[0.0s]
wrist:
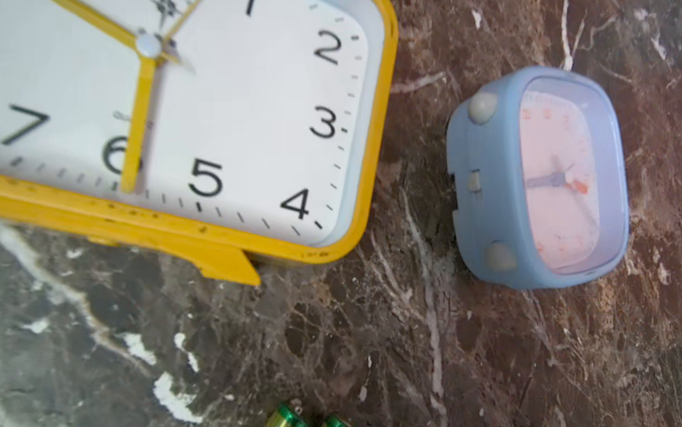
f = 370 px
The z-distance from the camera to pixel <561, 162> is 6.6 in.
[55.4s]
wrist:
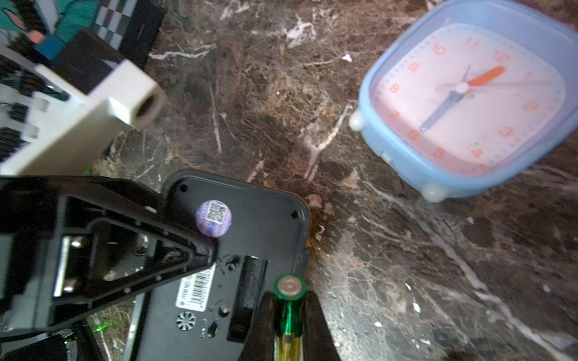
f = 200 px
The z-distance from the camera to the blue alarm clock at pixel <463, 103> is 4.4 in.
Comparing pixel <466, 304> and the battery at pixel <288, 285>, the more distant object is pixel <466, 304>.
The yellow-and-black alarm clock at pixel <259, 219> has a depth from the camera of 5.4 in.
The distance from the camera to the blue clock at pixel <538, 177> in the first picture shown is 6.1 in.
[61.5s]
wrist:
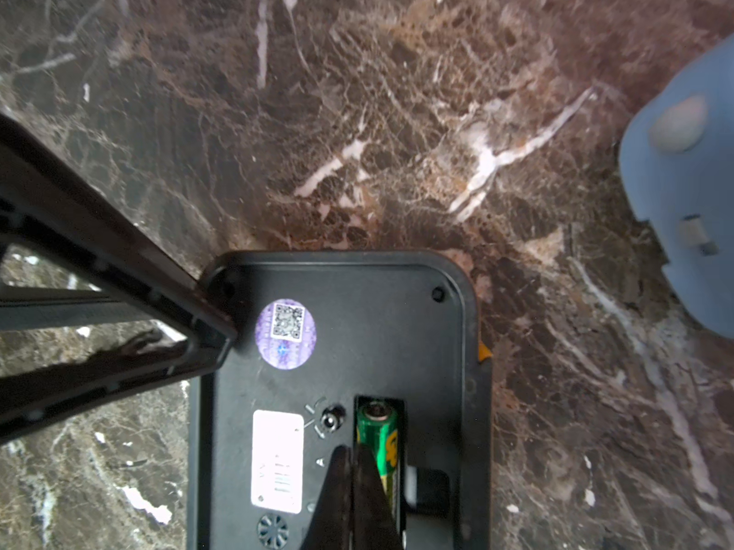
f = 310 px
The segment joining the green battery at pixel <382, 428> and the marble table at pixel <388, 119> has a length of 4.7 in.
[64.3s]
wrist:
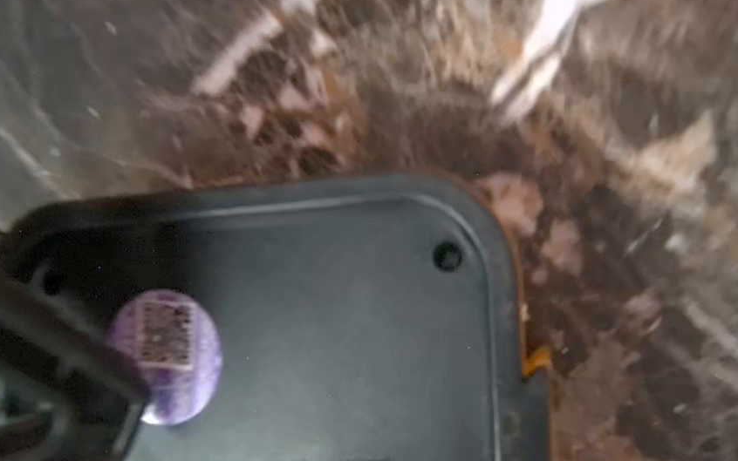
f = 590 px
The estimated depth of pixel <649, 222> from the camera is 5.0 in.
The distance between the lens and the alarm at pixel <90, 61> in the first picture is 4.6 in.
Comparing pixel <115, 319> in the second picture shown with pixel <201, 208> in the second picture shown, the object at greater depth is pixel <115, 319> in the second picture shown.
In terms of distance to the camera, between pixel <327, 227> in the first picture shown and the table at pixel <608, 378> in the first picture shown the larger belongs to the table at pixel <608, 378> in the first picture shown.
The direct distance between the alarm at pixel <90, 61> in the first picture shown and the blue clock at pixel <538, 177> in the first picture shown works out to 6.4 in.
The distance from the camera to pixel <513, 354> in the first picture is 7.4 in.
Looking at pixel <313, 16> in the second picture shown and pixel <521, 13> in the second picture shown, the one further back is pixel <313, 16> in the second picture shown.
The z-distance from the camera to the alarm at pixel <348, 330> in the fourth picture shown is 3.9 in.
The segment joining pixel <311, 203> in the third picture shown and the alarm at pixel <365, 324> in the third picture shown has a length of 2.7 in.
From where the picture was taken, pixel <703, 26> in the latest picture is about 5.1 in away.
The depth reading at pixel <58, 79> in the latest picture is 6.2 in.
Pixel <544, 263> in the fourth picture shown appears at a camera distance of 5.1 in.
